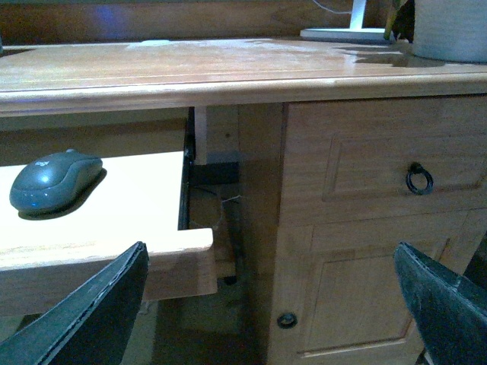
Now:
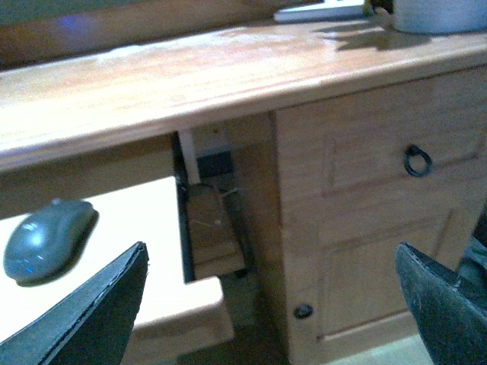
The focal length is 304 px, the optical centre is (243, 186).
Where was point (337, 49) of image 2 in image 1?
[355, 61]
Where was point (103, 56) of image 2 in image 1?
[134, 44]
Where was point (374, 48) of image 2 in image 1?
[391, 64]
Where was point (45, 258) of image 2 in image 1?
[49, 195]
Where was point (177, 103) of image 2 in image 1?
[198, 82]
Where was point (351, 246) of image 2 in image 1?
[344, 259]
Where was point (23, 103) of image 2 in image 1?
[53, 67]
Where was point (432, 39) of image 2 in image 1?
[447, 64]
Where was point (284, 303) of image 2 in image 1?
[269, 310]
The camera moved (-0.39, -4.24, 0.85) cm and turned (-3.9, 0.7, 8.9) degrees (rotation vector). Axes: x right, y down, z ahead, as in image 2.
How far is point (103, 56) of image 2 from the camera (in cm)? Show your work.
Same point in image 1: (134, 44)
Lens distortion: small
With the camera's turn undone = (134, 44) rotated by (3.9, -0.7, -8.9) degrees = (103, 37)
Disparity in y = 37 - 56 = -19 px
Pixels from centre = 37 - 186 = -149 px
Depth = (focal length * move down - pixels from centre * move ahead) / disparity = (304 * (-4.24) - (-149) * 0.85) / (-19) = (-1288.96 - (-126.65)) / (-19) = -1162.31 / (-19) = 61.2 cm
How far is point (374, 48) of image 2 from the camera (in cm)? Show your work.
Same point in image 1: (391, 64)
Lens distortion: small
With the camera's turn undone = (391, 64) rotated by (3.9, -0.7, -8.9) degrees = (368, 18)
Disparity in y = 18 - 48 = -30 px
Pixels from centre = 18 - 186 = -168 px
Depth = (focal length * move down - pixels from centre * move ahead) / disparity = (304 * (-4.24) - (-168) * 0.85) / (-30) = (-1288.96 - (-142.8)) / (-30) = -1146.16 / (-30) = 38.2 cm
